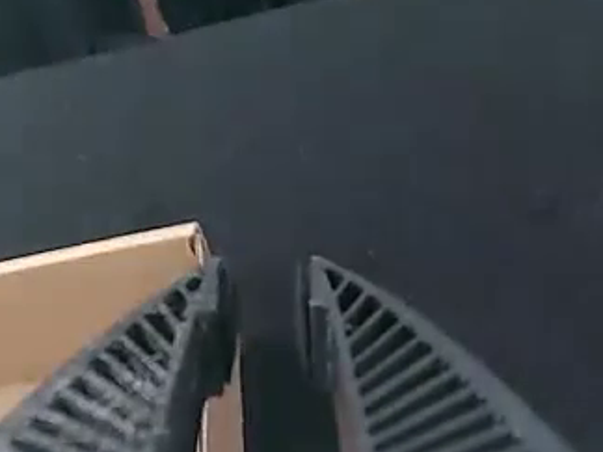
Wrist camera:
[request] Is the gap between the camera and the spot at (80, 227) smaller than 0.82 metres?
[reply] yes
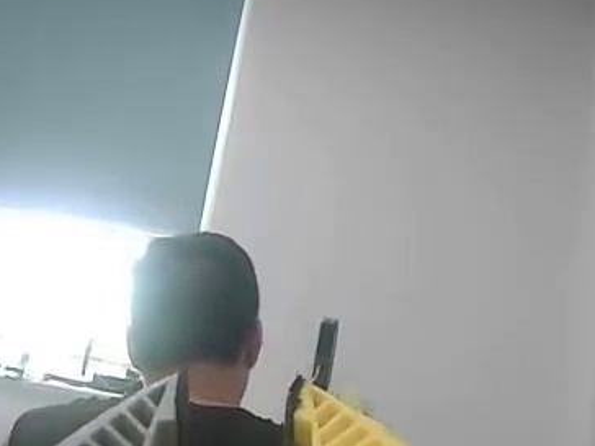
[request] Is the gap between the camera and the blind near (5, 53) smaller than 6 metres?
[reply] yes
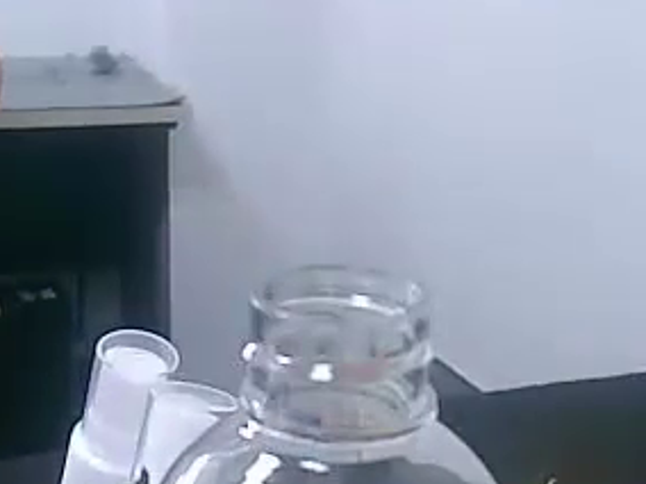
[request] Is the gap between the camera and the spot at (371, 98) smaller than 2 metres?
[reply] yes
